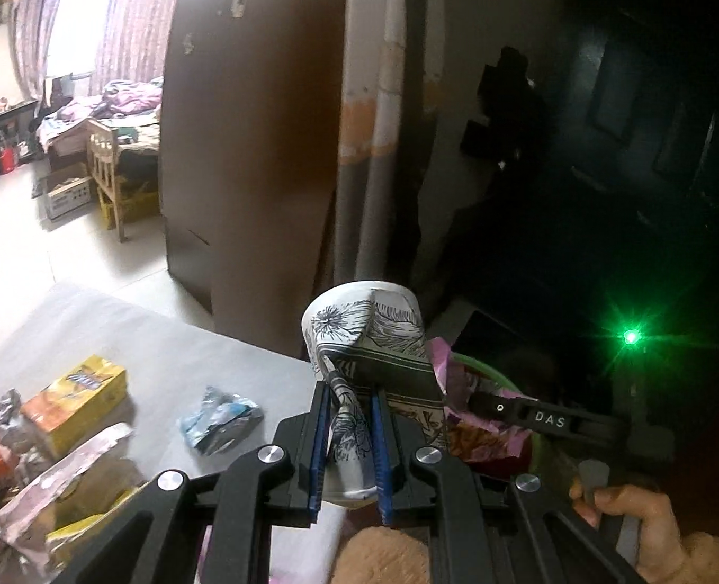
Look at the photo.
1. What is the depth value of the brown door at (249,132), in centimetres?
about 40.3 centimeters
2. Please tell me whether the crumpled blue wrapper at (220,425) or the white cover at (149,349) is farther from the camera.
the white cover
3. How much farther from the camera is pixel (578,259) than pixel (306,478), in centimetres?
about 92.6 centimeters
4. Which is the more faraway one, the crushed white paper cup at (368,338) or pixel (227,283)?
pixel (227,283)
5. distance camera pixel (95,412)
Answer in centimetres.
about 23.2 centimeters
6. Pixel (93,171) is how far from the camera, in centimetres?
about 130.1 centimeters
